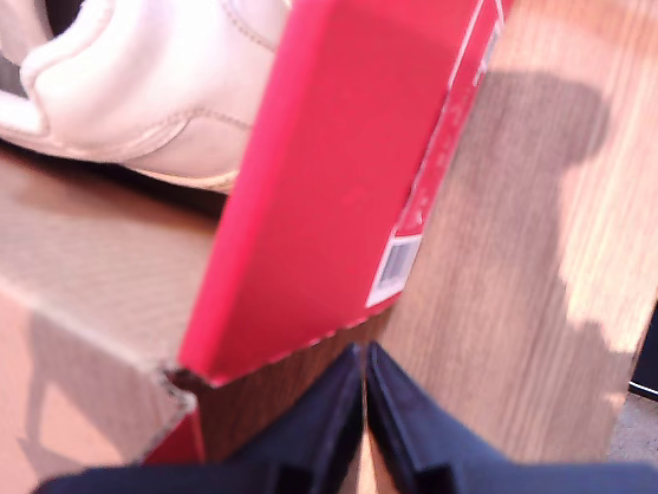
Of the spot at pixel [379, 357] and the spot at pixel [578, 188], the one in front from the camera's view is the spot at pixel [379, 357].
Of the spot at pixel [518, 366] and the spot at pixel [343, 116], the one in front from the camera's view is the spot at pixel [343, 116].
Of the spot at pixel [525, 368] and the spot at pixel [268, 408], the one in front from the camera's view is the spot at pixel [525, 368].
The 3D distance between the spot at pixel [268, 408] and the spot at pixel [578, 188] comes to 13.4 cm.
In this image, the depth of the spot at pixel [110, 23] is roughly 11.1 cm.
